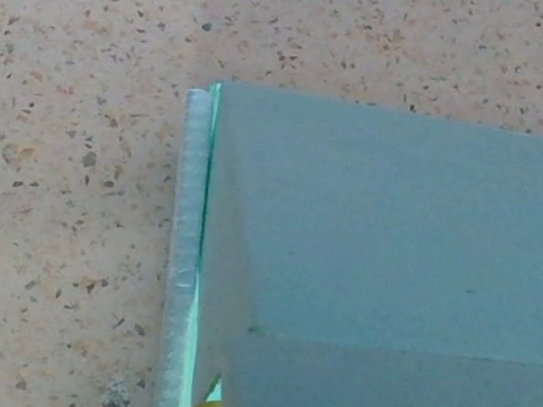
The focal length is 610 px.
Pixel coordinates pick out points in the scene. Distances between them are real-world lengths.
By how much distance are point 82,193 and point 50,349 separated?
0.154ft

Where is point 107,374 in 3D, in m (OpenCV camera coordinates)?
(-0.046, 0.048, 0.166)

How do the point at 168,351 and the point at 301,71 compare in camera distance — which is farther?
the point at 301,71

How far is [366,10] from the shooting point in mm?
228

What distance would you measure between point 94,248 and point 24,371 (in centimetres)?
4.0

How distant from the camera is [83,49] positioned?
195 millimetres

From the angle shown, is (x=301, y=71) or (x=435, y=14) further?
(x=435, y=14)

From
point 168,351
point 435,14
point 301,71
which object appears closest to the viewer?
point 168,351

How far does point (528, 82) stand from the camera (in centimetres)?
23.6

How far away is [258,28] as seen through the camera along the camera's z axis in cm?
21.4

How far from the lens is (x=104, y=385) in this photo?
0.165 meters

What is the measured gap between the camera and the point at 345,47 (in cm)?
22.0

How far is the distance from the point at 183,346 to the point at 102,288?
30mm

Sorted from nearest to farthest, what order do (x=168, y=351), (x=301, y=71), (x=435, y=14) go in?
(x=168, y=351), (x=301, y=71), (x=435, y=14)

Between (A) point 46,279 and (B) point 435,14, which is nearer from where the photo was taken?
(A) point 46,279

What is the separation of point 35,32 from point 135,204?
2.62 inches

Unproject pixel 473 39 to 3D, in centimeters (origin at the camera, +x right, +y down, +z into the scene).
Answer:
(7.6, -6.1, 23.6)

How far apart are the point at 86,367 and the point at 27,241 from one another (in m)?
0.040

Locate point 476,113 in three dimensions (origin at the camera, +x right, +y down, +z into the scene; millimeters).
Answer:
(73, -32, 226)

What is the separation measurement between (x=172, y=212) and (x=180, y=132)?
0.027m

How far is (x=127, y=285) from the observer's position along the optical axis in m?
0.175

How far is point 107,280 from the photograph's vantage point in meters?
0.174

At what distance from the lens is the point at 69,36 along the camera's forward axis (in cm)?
19.5
